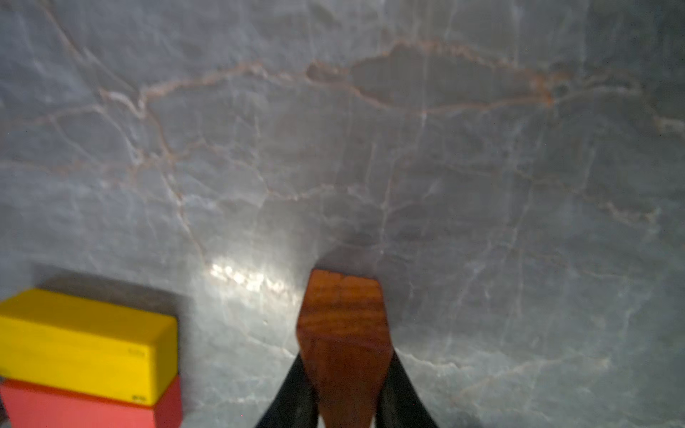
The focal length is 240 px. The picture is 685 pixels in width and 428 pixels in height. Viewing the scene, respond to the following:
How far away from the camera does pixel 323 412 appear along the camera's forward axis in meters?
0.074

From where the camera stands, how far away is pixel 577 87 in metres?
0.073

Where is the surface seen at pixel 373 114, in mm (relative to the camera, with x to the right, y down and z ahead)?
(10, -28, 76)

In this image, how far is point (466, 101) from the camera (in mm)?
75

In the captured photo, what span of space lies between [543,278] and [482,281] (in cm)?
2.3

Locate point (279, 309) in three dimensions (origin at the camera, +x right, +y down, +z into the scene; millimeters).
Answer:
(-26, 37, 96)

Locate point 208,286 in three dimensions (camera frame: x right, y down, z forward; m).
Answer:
(-0.053, 0.028, 0.094)

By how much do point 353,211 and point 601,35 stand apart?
0.286 feet

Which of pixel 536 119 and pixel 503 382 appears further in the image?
pixel 503 382

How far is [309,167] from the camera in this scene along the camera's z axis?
3.19 inches

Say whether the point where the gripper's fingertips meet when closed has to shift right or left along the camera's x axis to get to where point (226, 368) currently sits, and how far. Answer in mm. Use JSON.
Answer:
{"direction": "left", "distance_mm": 51}

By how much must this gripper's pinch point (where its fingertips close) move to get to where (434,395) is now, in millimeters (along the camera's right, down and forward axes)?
(40, 27, 11)

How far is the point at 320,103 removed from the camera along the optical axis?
0.248 ft

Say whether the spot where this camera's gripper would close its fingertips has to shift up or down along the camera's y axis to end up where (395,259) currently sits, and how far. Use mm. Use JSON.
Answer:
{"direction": "up", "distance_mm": 33}

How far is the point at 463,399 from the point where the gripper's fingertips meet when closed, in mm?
61

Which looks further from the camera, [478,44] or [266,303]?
[266,303]

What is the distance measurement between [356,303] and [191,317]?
0.071m

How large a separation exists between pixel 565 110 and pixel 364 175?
0.065 m

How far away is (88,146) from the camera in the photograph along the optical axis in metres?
0.081

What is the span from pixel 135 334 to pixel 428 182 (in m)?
0.117

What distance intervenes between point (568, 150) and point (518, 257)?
0.121 ft

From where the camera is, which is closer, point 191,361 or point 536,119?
point 536,119

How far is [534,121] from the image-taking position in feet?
0.248

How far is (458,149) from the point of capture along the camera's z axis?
0.078 meters

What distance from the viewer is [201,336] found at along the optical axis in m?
0.101
